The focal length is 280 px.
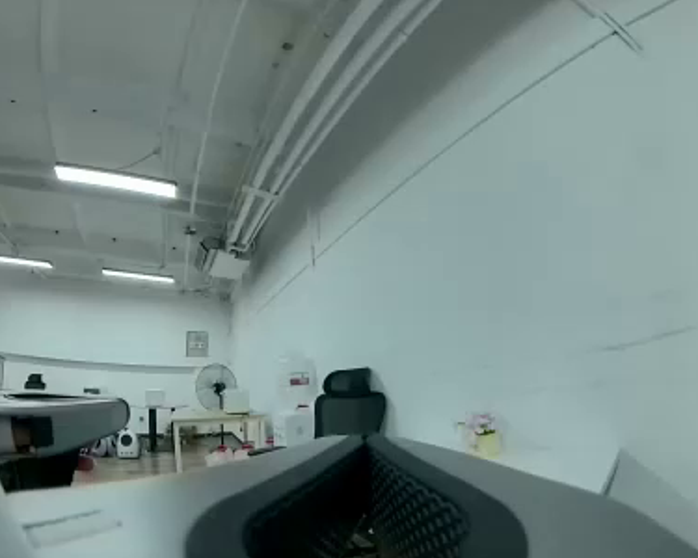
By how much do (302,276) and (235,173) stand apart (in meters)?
1.72

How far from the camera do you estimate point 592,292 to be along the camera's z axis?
0.71m

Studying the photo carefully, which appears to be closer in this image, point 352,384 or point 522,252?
point 522,252

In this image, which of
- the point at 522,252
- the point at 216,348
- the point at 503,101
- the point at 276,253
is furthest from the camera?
the point at 216,348

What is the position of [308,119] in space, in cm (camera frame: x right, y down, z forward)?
(-30.4, -115.1, 190.6)

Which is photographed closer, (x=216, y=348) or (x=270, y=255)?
(x=270, y=255)

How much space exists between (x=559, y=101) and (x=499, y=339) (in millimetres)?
990

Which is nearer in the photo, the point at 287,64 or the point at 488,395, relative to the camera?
the point at 488,395

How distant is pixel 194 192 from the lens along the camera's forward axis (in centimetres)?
265.7

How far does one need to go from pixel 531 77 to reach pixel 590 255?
85.0 cm

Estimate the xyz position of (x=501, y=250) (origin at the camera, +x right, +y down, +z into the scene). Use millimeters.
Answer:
(603, -122, 1024)

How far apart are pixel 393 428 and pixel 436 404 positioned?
0.35 m

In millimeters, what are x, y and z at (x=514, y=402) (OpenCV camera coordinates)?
(603, 448, 866)

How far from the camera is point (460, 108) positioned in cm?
129.5

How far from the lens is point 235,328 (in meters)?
5.30

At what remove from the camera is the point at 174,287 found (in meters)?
5.40

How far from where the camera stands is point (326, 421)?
159.4cm

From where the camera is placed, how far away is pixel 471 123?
4.028ft

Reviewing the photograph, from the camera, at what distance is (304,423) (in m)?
1.97

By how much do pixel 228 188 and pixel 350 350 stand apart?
2888mm

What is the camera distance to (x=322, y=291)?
7.502 ft

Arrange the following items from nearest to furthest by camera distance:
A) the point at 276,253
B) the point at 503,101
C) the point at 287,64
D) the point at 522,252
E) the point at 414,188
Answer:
the point at 522,252 < the point at 503,101 < the point at 414,188 < the point at 287,64 < the point at 276,253

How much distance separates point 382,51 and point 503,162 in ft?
3.17
